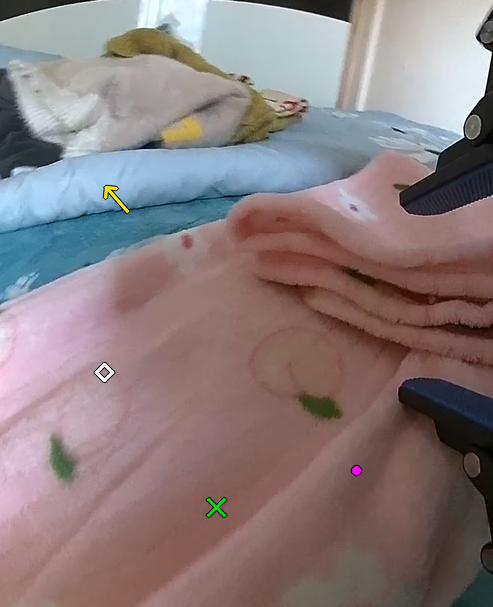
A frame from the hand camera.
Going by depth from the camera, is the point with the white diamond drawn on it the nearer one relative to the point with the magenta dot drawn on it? nope
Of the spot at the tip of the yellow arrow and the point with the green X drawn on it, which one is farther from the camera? the spot at the tip of the yellow arrow
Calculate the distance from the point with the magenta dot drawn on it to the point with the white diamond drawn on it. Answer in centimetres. about 9.3 cm
